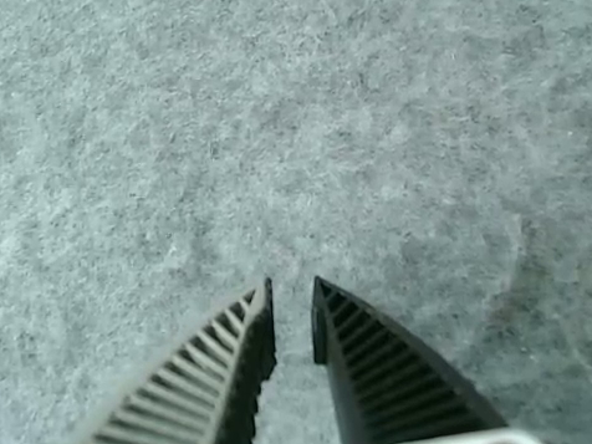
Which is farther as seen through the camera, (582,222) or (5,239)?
(5,239)

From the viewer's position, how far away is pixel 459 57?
0.174 metres

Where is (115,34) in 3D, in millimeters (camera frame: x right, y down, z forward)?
(-69, -71, 216)

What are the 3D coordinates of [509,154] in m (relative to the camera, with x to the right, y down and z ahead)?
(0.061, -0.019, 0.159)

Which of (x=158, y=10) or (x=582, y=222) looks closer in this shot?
(x=582, y=222)

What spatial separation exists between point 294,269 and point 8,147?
122 millimetres

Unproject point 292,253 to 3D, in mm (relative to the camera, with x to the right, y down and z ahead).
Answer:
(-1, 9, 171)

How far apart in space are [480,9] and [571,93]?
0.131 feet

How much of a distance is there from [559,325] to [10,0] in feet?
0.783

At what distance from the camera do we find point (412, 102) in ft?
0.561

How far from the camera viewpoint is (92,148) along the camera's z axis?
0.204m

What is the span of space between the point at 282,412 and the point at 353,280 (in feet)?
0.133

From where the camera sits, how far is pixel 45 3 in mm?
232

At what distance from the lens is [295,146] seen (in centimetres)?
18.0

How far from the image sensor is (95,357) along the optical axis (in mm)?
183

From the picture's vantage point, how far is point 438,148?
0.165 meters

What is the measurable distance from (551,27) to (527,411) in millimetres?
112

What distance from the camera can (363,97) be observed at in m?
0.176

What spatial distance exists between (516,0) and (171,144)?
123mm

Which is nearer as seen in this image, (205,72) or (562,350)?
(562,350)

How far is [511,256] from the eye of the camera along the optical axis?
149mm
